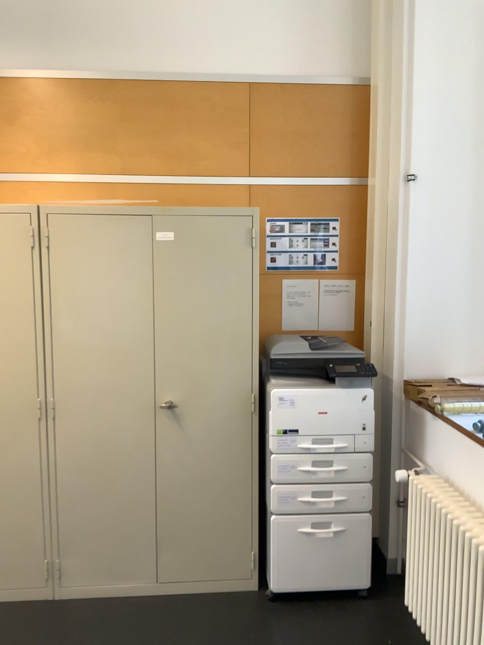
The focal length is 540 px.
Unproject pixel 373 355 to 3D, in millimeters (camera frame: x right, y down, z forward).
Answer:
(739, 223, 3012)

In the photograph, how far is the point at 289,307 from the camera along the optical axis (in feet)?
10.2

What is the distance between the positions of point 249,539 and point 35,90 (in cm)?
261

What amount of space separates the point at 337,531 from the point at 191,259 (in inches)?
58.3

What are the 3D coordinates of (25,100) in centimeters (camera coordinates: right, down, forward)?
(-116, -116, 290)

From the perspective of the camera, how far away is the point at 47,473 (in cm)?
259

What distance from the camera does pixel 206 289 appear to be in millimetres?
2564

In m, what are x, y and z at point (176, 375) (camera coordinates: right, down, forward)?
(-0.31, 0.29, 2.59)

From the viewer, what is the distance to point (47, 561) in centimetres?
262

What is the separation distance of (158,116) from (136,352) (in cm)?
133

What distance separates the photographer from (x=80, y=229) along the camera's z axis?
97.9 inches

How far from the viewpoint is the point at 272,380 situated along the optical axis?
256cm

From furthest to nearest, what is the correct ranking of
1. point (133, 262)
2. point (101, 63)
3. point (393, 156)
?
point (101, 63) > point (393, 156) > point (133, 262)

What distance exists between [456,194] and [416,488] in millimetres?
1461

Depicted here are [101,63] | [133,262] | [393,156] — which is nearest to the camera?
[133,262]

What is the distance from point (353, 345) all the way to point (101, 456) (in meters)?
1.50

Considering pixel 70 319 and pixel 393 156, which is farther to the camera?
pixel 393 156

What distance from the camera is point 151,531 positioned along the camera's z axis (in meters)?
2.65

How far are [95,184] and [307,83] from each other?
51.4 inches

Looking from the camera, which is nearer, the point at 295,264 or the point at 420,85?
the point at 420,85

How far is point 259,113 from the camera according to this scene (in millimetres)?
3002

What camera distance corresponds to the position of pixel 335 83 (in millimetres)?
3023

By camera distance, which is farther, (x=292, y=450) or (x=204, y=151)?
(x=204, y=151)
